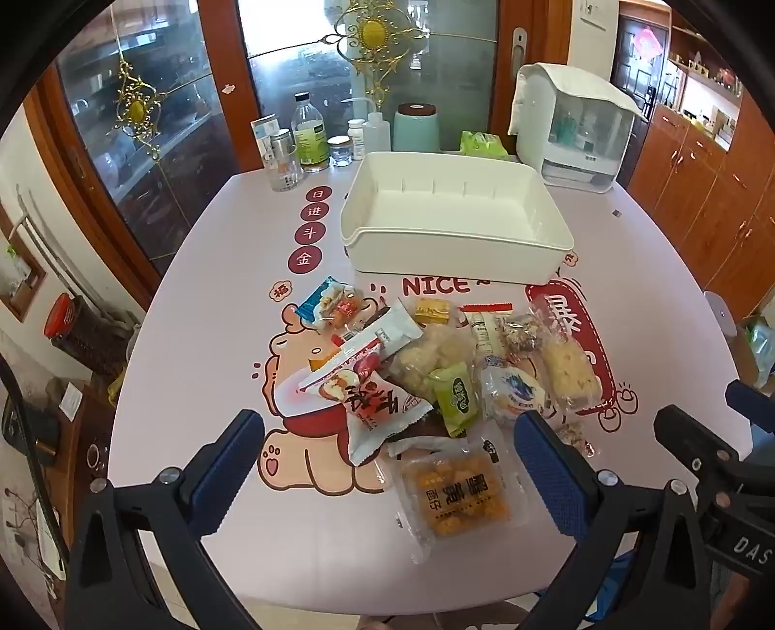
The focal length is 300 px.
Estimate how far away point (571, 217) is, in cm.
49.4
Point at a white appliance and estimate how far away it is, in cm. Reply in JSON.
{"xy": [571, 121], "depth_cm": 42.5}
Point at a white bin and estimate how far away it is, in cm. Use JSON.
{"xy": [415, 213], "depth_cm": 49.5}
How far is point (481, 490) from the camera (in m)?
0.219
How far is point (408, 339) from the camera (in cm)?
31.8
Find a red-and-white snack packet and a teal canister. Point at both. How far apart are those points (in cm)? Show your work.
Red-and-white snack packet: at (380, 410), depth ≈ 25.6 cm
Teal canister: at (415, 123), depth ≈ 53.0 cm
Offset across the image ≈ 51.6 cm
Depth offset = 53.0 − 25.6 = 27.4 cm
Distance = √(offset across the image² + depth offset²) = √(51.6² + 27.4²) = 58.4 cm
